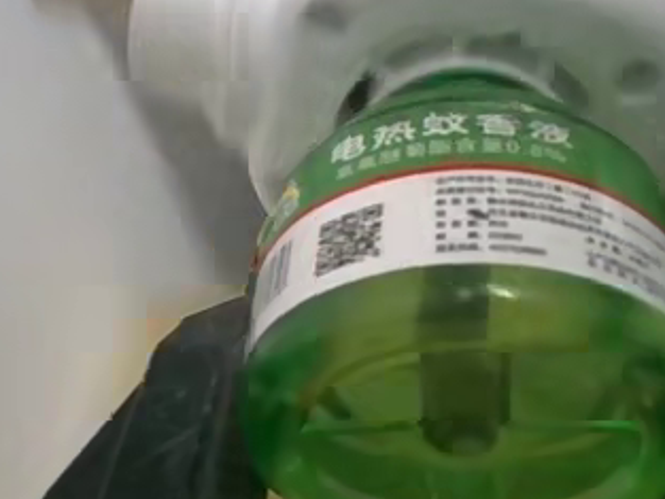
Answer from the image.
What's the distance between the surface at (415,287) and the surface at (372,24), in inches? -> As the crow flies, the surface at (415,287) to the surface at (372,24) is 1.6in.
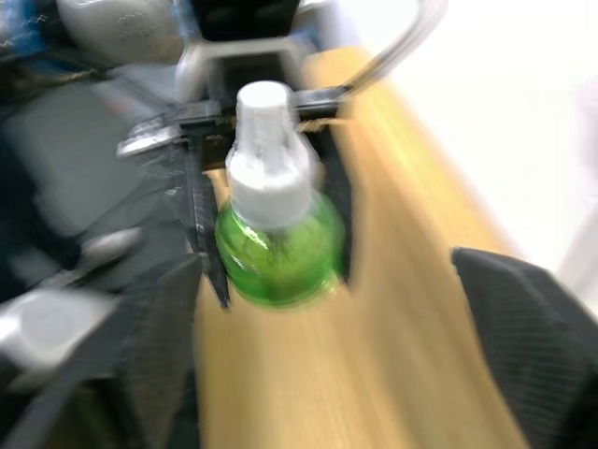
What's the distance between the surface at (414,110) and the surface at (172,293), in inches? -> As the crow flies, the surface at (414,110) to the surface at (172,293) is 18.7in.
